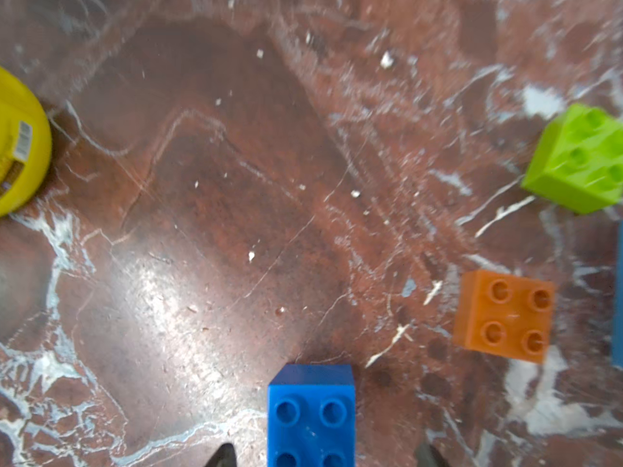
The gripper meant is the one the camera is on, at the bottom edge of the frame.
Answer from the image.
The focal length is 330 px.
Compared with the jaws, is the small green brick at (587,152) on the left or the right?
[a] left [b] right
b
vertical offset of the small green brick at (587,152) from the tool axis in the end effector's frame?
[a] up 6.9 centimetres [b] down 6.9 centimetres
a
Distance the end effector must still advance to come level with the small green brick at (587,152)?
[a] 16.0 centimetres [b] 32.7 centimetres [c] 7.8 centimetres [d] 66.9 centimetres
c
